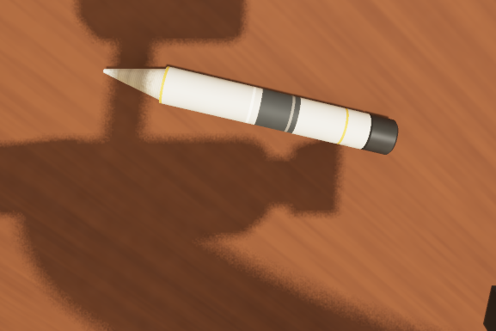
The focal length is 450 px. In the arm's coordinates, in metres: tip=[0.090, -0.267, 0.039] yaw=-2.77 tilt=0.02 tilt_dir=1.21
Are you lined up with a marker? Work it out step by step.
Marker: pixel (263, 107)
Going straight down, the gripper lands at: (246, 122)
Error right in the picture ~ 0.008 m
Error up in the picture ~ 0.009 m
Picture right, in the arm's axes = (cos(yaw), sin(yaw)) = (cos(-2.77), sin(-2.77)) = (-0.932, -0.363)
Picture up, in the arm's axes = (-sin(yaw), cos(yaw)) = (0.363, -0.932)
Move = error right * picture right + error up * picture up = 0.008 * (-0.932, -0.363) + 0.009 * (0.363, -0.932) = (-0.004, -0.011) m
Goal = tip + move = (0.090, -0.267) + (-0.004, -0.011) = (0.086, -0.278) m
Distance to move = sqrt((-0.004)**2 + (-0.011)**2) = 0.012 m
Lined up (within 0.02 m)? 0.012 < 0.02, so yes
